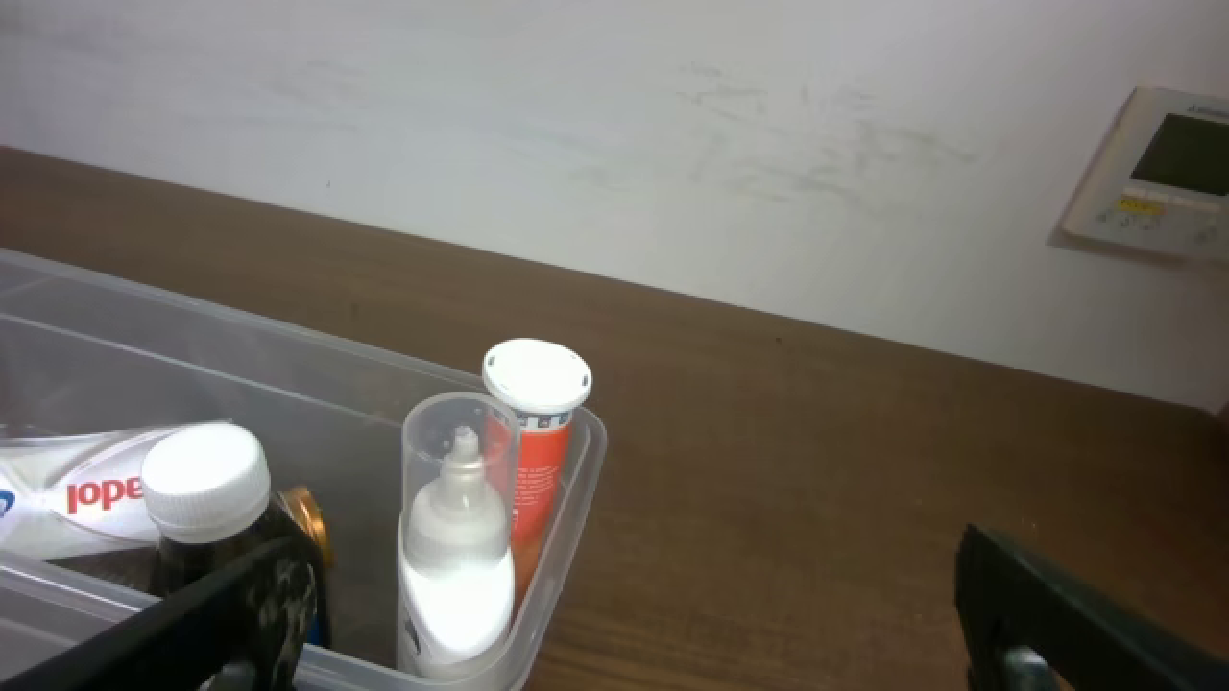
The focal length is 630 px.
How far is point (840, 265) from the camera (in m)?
0.604
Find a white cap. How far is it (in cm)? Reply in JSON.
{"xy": [206, 469], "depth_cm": 17.3}
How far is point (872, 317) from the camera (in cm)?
62.5
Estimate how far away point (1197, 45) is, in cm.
48.8
